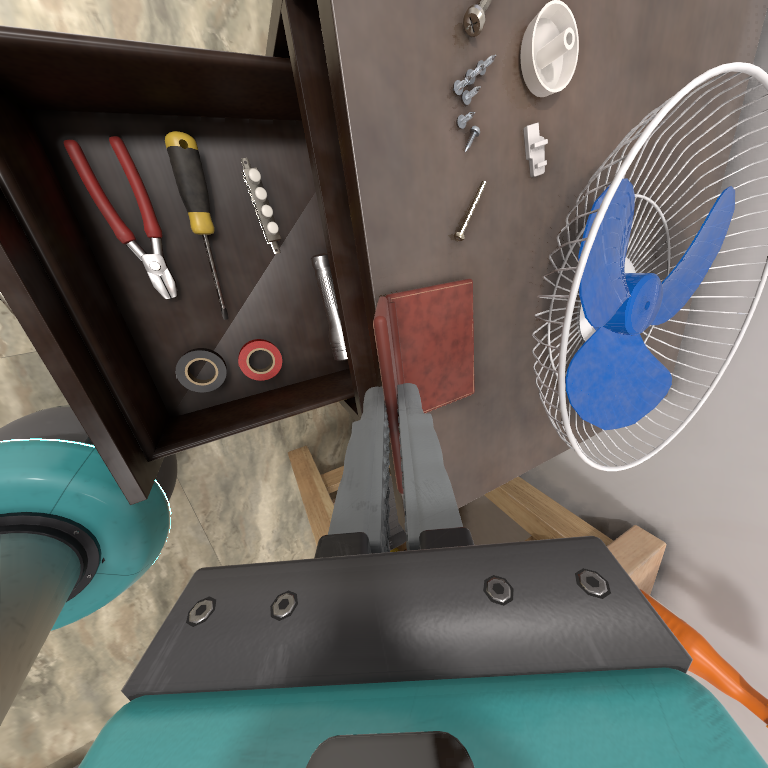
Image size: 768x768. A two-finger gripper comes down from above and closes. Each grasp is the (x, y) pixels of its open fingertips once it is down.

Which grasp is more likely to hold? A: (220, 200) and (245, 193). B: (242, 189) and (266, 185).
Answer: B

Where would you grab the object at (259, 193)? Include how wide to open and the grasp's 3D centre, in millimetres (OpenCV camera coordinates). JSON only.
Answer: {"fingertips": [[247, 210], [276, 204]], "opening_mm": 39, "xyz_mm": [-167, -242, 403]}

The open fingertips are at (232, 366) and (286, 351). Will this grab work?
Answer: Yes

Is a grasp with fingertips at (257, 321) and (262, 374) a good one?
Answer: No

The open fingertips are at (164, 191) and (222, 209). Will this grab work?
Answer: Yes

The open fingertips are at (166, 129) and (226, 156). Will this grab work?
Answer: No

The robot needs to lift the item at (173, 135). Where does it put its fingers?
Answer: [[167, 214], [230, 206]]

